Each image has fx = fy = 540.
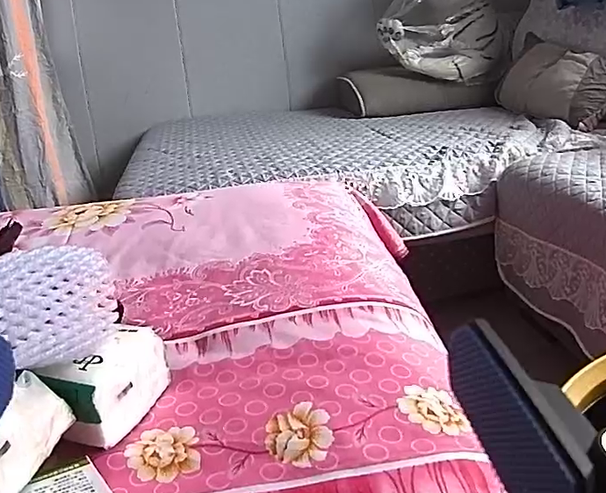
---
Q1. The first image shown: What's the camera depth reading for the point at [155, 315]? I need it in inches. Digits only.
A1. 18.2

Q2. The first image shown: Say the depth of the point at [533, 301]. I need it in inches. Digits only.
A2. 44.5

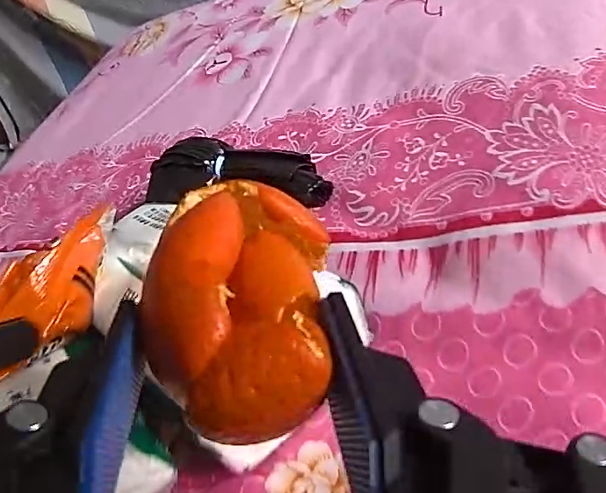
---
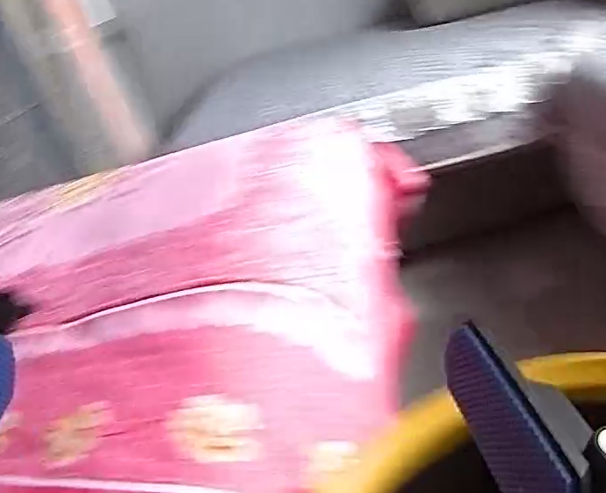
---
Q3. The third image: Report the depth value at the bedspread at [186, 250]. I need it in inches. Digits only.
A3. 18.6

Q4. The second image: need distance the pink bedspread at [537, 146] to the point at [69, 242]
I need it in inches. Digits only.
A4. 9.7

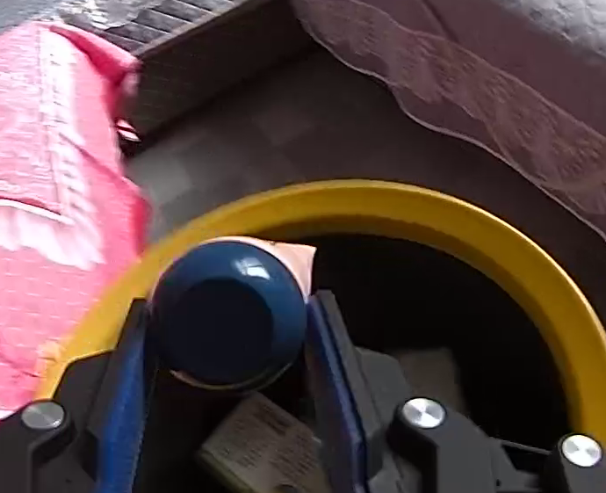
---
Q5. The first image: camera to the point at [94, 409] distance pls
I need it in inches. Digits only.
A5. 11.3

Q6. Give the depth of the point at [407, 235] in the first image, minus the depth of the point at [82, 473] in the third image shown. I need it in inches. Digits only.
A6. 38.6

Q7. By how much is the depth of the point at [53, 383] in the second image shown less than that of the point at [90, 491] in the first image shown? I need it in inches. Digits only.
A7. 5.9

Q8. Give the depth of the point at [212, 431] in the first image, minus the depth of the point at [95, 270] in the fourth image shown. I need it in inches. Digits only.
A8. -3.0

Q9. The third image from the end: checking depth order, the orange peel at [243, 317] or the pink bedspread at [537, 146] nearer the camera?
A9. orange peel

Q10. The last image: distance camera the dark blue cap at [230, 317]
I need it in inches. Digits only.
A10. 4.2

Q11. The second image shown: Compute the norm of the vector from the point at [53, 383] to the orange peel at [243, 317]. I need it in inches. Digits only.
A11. 1.5

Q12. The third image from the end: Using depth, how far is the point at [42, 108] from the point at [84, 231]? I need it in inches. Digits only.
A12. 82.4

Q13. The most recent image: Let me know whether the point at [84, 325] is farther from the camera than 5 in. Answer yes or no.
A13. yes

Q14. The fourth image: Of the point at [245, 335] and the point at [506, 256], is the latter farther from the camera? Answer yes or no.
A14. yes

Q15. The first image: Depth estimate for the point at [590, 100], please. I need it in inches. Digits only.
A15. 56.6

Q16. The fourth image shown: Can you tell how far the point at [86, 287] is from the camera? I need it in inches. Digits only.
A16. 14.5

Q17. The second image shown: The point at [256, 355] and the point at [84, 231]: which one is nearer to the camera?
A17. point at [256, 355]

